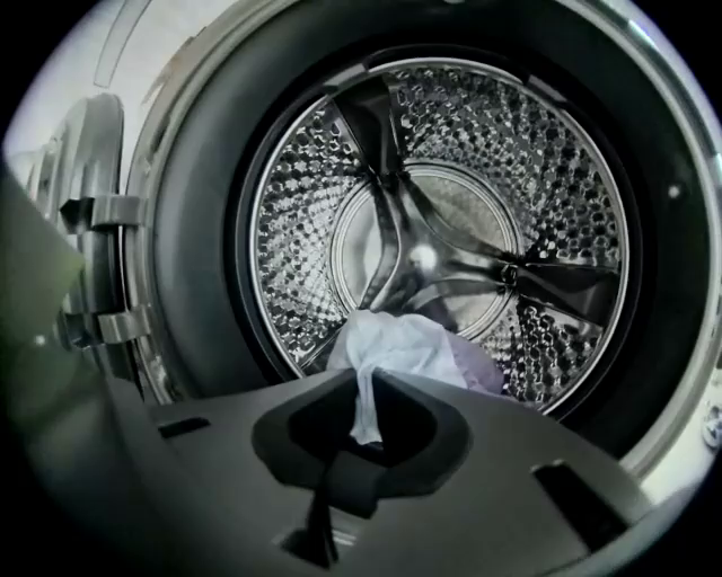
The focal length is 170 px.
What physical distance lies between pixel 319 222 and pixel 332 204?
6.2 cm

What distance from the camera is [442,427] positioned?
0.05 m

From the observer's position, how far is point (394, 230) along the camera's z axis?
18.65 inches

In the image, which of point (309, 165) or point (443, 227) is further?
point (443, 227)

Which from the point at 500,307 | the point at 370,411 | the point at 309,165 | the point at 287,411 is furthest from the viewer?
the point at 500,307

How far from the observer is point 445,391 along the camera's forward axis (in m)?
0.07

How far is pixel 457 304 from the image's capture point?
0.45 m

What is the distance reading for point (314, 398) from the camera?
69 mm

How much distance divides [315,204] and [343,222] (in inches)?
5.26

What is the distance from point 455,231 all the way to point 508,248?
0.523 ft

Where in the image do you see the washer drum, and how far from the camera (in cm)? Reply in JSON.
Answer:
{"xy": [451, 192], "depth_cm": 40.9}

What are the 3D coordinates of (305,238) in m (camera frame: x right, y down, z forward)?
(-0.141, -0.116, 0.377)

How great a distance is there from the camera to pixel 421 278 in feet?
1.55

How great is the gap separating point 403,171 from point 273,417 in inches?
21.67

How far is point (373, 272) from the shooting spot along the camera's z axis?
502 millimetres

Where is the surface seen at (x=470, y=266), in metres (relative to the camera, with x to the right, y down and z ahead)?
(0.294, -0.060, 0.433)

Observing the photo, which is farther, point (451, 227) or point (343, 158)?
point (451, 227)

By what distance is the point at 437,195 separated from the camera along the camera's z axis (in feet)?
1.39

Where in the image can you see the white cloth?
(401, 344)
